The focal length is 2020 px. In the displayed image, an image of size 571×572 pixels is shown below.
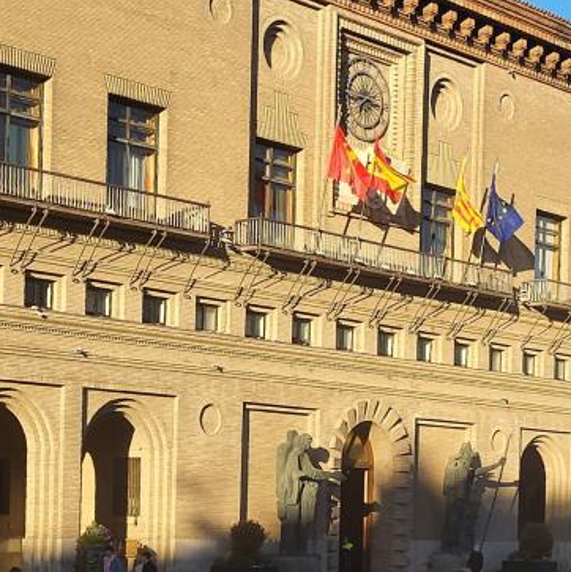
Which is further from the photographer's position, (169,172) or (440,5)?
(440,5)

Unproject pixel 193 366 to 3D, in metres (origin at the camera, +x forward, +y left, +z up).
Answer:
(46.55, 2.13, -1.85)

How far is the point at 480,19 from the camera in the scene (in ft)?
189

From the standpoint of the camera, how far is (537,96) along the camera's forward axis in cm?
6093

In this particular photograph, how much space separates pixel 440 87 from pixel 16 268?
18547 mm

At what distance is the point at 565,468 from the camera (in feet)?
200

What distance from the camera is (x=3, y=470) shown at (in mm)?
47028

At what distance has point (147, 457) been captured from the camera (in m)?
45.8

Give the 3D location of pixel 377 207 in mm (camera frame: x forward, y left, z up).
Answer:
(52086, -2383, 2037)

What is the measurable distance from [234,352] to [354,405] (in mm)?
5103

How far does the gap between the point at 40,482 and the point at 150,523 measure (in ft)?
13.2

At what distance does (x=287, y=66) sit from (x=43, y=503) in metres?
14.0

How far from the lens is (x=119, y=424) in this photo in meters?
46.2

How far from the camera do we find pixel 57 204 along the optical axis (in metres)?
42.1

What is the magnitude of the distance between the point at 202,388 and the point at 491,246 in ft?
45.4

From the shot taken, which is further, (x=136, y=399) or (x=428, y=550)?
(x=428, y=550)

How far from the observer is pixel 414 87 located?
179 ft

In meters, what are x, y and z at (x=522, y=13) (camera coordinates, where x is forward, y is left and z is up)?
(59.10, -6.97, 8.01)

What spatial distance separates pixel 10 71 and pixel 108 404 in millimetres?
7588

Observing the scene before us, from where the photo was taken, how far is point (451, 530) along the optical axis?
54.4 meters

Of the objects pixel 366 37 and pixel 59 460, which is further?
pixel 366 37
